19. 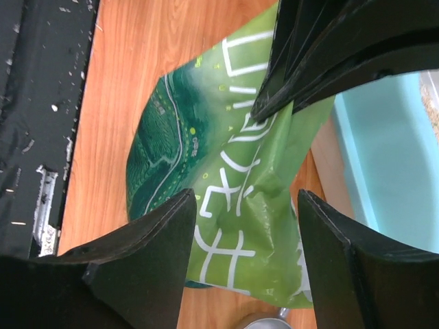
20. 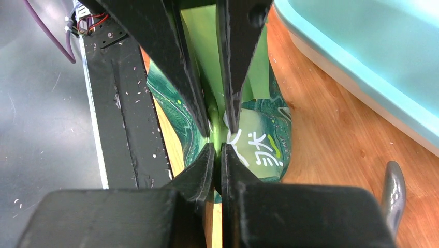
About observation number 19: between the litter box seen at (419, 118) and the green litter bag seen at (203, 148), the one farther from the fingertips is the litter box.
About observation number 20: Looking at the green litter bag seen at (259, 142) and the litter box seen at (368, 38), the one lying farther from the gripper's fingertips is the litter box.
